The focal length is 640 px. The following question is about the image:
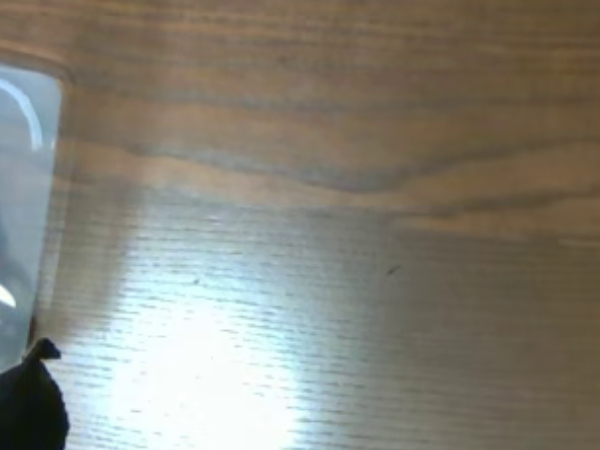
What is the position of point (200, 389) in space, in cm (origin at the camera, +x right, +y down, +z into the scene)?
(-4.8, 8.1, 32.8)

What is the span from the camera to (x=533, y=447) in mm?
308

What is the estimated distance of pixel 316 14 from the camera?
10.96 inches

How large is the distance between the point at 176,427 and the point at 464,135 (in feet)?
0.662

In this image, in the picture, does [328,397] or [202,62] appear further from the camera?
[328,397]

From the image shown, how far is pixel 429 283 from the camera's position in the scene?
298 mm

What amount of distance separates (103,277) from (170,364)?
0.053m

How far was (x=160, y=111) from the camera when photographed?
0.299m

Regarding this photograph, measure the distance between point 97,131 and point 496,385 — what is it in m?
0.223

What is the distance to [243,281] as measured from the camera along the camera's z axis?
1.022 ft

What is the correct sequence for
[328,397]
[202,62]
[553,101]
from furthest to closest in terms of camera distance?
[328,397] > [202,62] > [553,101]

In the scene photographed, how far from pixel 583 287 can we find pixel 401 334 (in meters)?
0.087

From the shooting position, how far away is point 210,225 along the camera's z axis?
0.308 metres

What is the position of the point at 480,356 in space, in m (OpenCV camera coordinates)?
(0.086, 0.062, 0.302)

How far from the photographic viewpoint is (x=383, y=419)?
317 millimetres

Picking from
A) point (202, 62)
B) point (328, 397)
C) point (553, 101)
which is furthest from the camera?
point (328, 397)

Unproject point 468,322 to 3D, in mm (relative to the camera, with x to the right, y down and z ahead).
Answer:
(80, 46, 299)

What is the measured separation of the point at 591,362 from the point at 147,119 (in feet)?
0.776

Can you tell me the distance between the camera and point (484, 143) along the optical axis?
0.917 ft

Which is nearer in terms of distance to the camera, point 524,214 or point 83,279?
point 524,214

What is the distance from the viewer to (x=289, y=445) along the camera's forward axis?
0.327 meters

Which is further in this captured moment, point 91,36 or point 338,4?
point 91,36

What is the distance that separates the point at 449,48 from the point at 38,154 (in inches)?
7.75
